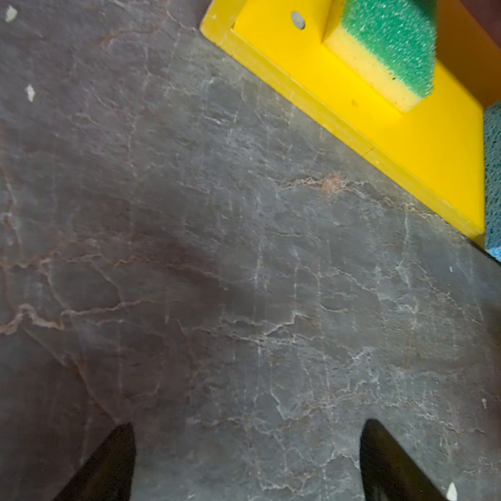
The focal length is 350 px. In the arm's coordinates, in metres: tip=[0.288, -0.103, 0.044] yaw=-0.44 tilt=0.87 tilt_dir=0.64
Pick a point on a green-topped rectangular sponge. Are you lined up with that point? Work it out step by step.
Green-topped rectangular sponge: pixel (380, 34)
Where the gripper would land if lowered straight down: (189, 419)
Error right in the picture: about 0.089 m
Error up in the picture: about 0.175 m
Picture right, in the arm's axes = (cos(yaw), sin(yaw)) = (cos(-0.44), sin(-0.44)) = (0.905, -0.426)
Picture up, in the arm's axes = (-sin(yaw), cos(yaw)) = (0.426, 0.905)
Move = error right * picture right + error up * picture up = 0.089 * (0.905, -0.426) + 0.175 * (0.426, 0.905) = (0.155, 0.120) m
New position = tip + move = (0.288, -0.103) + (0.155, 0.120) = (0.443, 0.017) m
Length of the move = sqrt(0.155^2 + 0.120^2) = 0.196 m
Lined up (within 0.02 m)? 0.196 >= 0.02, so no
